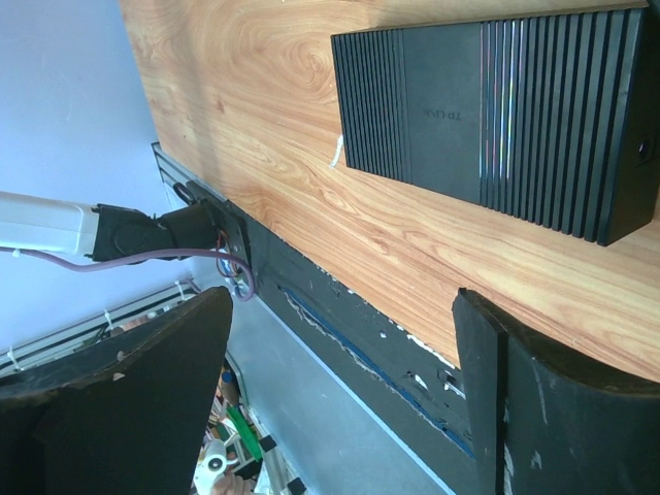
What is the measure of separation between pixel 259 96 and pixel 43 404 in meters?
0.333

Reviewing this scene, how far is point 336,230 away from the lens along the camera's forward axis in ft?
1.090

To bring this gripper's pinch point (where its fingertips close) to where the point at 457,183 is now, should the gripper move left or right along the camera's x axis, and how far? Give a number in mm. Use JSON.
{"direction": "right", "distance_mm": 48}

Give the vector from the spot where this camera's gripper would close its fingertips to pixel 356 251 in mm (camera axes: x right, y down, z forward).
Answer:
(17, -15, 167)

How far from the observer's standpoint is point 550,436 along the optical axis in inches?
2.80

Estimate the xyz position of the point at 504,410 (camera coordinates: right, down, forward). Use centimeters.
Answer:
(3.8, 3.5, 9.4)

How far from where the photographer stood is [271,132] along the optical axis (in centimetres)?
36.9

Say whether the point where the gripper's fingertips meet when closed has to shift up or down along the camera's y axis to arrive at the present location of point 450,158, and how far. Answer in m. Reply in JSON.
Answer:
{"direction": "up", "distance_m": 0.052}

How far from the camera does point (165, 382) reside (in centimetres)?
10.1

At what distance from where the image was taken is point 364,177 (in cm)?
27.5

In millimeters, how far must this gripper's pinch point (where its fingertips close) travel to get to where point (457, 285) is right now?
109

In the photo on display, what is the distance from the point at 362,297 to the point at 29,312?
722mm

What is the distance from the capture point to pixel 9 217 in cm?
46.5

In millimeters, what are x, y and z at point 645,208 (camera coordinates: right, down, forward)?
(100, -12, 134)

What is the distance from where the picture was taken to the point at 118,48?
0.710m

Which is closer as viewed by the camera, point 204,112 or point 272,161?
point 272,161

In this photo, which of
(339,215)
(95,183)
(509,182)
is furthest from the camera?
(95,183)

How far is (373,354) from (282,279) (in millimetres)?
158

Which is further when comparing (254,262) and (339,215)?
(254,262)

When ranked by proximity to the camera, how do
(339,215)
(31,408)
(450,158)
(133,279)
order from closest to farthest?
(31,408) < (450,158) < (339,215) < (133,279)

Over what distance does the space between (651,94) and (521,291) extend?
0.343 feet

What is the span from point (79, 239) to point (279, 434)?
460mm

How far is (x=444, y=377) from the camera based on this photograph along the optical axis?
0.910 ft

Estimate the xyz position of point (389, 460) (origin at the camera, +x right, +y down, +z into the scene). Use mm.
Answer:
(54, 192, 397)

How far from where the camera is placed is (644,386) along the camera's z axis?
0.067 meters

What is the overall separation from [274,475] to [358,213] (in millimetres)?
794

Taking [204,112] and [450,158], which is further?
[204,112]
